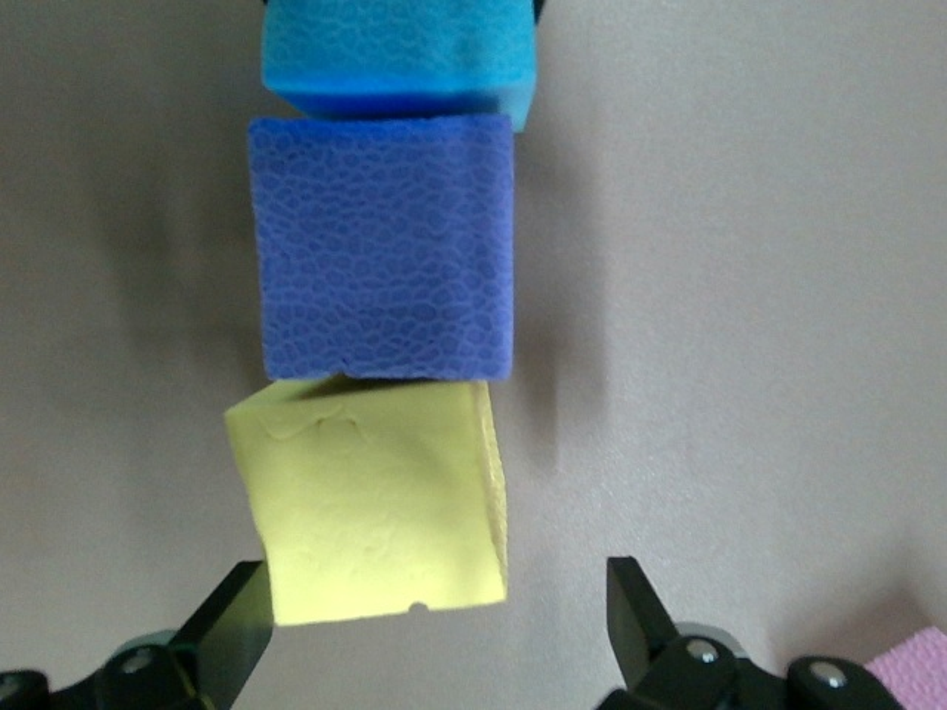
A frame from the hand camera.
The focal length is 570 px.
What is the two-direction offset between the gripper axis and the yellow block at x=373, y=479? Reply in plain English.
Needs 1.5 centimeters to the left and 3.2 centimeters up to point at the yellow block at x=373, y=479.
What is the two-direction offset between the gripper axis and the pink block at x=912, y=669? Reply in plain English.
Needs 17.1 centimeters to the right and 6.0 centimeters down to point at the pink block at x=912, y=669.
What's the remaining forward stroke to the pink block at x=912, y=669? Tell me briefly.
Roughly 3.7 centimeters ahead of the tips.
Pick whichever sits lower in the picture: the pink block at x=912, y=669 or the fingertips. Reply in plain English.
The pink block at x=912, y=669 is lower in the picture.
